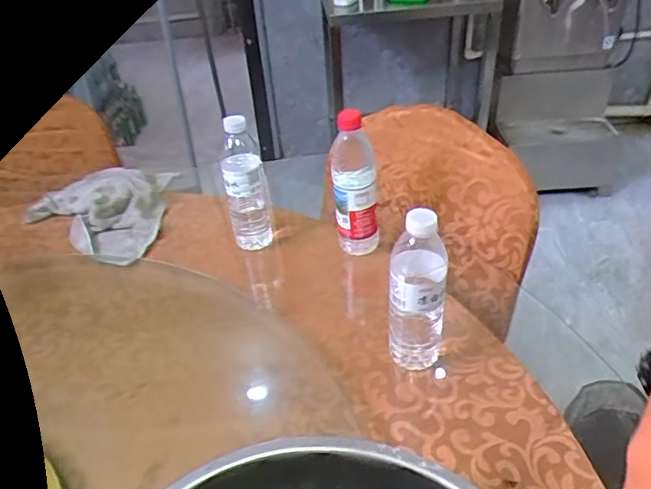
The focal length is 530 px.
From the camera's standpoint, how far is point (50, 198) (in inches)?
39.60

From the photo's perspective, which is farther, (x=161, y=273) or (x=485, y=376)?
(x=161, y=273)

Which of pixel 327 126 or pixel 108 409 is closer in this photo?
pixel 108 409

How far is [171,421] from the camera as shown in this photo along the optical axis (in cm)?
62.7

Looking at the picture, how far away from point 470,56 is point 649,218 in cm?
89.2

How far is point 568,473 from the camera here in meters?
0.55

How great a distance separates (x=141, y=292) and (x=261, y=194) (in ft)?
0.78

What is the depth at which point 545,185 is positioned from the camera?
6.539 feet

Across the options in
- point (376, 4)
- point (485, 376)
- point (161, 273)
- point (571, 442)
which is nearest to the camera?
point (571, 442)

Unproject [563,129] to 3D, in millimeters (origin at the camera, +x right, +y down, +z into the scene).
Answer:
(881, -424, 1981)

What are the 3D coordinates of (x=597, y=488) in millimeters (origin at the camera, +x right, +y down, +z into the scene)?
(270, 242, 530)

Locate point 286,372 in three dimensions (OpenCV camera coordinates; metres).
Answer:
(-0.049, 0.159, 0.667)

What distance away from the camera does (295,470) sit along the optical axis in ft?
1.42

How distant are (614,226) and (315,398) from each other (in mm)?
1672

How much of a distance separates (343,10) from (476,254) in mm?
1195

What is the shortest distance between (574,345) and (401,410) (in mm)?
1212

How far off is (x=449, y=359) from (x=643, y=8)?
82.73 inches

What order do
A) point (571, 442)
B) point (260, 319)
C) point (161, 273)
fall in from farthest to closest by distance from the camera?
1. point (161, 273)
2. point (260, 319)
3. point (571, 442)

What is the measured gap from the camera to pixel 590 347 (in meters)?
1.62

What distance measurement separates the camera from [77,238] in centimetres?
92.4

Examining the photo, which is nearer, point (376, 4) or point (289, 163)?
point (376, 4)

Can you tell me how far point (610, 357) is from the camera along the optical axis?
1.59 metres

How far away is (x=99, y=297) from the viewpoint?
0.81m
